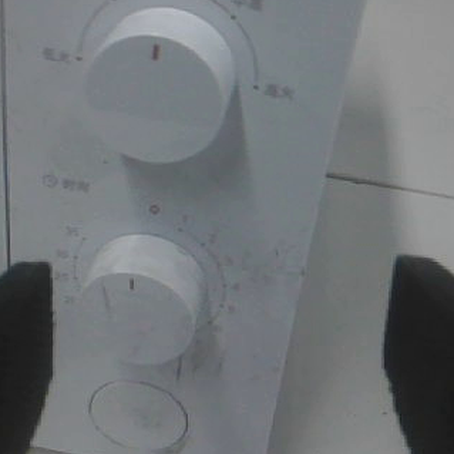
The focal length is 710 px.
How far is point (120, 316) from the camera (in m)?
0.209
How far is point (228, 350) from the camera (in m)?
0.233
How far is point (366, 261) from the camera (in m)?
0.411
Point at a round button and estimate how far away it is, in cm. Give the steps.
Pixel: (137, 416)
Edge pixels: (91, 411), (187, 420)
Size in the image = sqrt((187 - 91)^2 + (420 - 411)^2) = 96 px
True size: about 3.5 cm
Depth = focal length * true size / size in the image = 710 * 3.5 / 96 = 25.9 cm
